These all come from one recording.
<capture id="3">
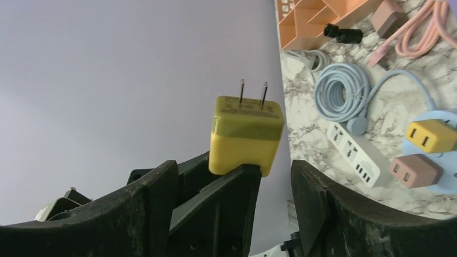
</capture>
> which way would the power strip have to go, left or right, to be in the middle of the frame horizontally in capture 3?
left
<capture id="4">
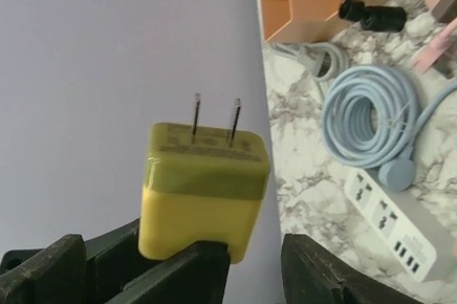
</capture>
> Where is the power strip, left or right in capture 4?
right
